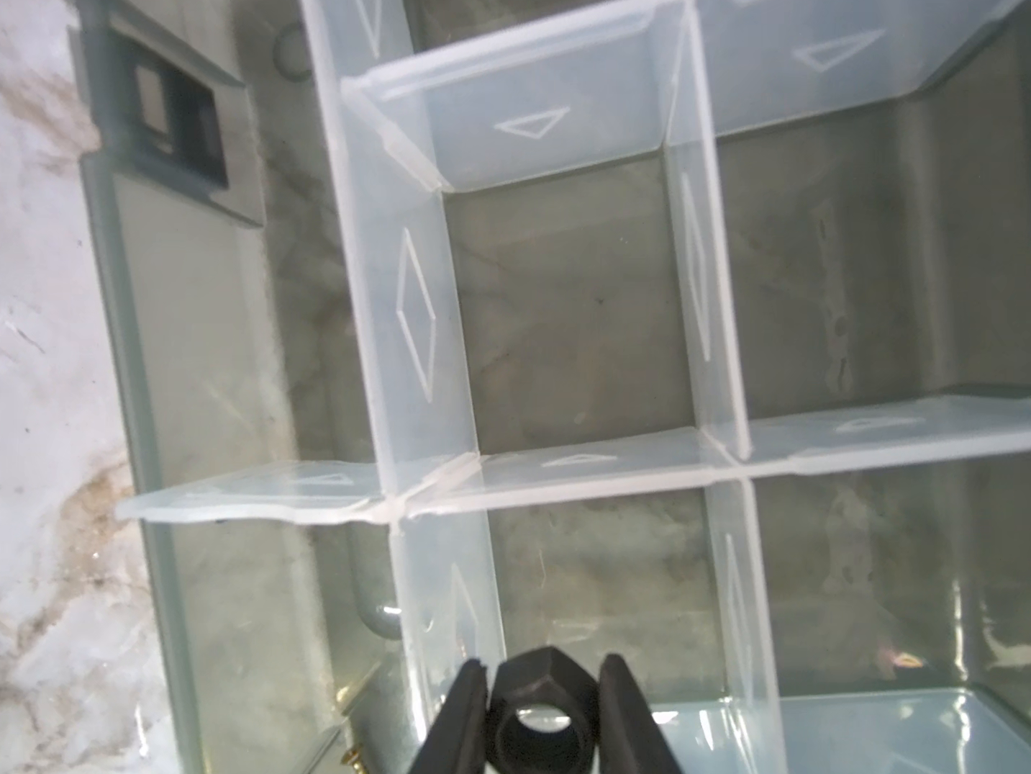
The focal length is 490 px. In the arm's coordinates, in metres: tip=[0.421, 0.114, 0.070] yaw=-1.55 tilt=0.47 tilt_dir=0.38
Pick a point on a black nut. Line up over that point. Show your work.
Black nut: at (542, 762)
Going straight down, the gripper lands at: (540, 686)
Offset right in the picture ≈ 0.002 m
Offset up in the picture ≈ -0.008 m
Picture right, in the arm's axes = (cos(yaw), sin(yaw)) = (cos(-1.55), sin(-1.55)) = (0.021, -1.000)
Picture up, in the arm's axes = (-sin(yaw), cos(yaw)) = (1.000, 0.021)
Move = offset right * picture right + offset up * picture up = 0.002 * (0.021, -1.000) + (-0.008) * (1.000, 0.021) = (-0.008, -0.002) m
Goal = tip + move = (0.421, 0.114) + (-0.008, -0.002) = (0.413, 0.112) m
Distance to move = sqrt((-0.008)^2 + (-0.002)^2) = 0.008 m
Lined up already (within 0.02 m)? 0.008 < 0.02, so yes
